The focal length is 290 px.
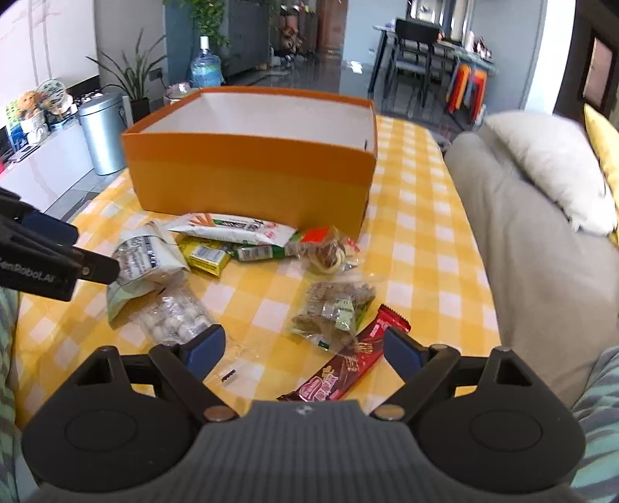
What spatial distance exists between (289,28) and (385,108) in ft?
10.204

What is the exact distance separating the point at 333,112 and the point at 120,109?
48.82 inches

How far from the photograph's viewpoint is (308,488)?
36 millimetres

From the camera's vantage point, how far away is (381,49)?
7.738ft

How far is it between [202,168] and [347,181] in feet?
0.498

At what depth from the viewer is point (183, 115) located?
0.382 metres

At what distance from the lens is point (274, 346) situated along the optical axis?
0.760 feet

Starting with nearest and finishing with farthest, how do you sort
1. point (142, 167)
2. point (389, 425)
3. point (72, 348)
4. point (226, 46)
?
point (389, 425), point (72, 348), point (142, 167), point (226, 46)

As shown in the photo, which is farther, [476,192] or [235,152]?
[476,192]

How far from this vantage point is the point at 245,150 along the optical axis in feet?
0.855

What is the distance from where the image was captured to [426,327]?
249mm

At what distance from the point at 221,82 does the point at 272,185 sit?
2.421 meters

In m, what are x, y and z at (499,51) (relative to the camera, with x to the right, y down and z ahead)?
(1.823, -1.975, 1.710)

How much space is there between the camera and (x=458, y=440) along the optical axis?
1.74 inches

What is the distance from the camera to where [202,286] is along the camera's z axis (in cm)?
26.8

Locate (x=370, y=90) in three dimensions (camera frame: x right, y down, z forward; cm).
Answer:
(66.0, -173.6, 254.3)

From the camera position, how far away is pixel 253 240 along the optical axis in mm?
268

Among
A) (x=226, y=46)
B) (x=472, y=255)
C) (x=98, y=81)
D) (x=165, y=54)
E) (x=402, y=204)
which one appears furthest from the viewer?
(x=226, y=46)

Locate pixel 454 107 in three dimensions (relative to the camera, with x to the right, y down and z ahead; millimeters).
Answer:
(1367, -1413, 2140)

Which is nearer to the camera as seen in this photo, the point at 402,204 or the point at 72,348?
the point at 72,348

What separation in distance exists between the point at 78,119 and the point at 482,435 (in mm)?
1708

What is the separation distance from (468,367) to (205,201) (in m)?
0.307

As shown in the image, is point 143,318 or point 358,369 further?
point 143,318
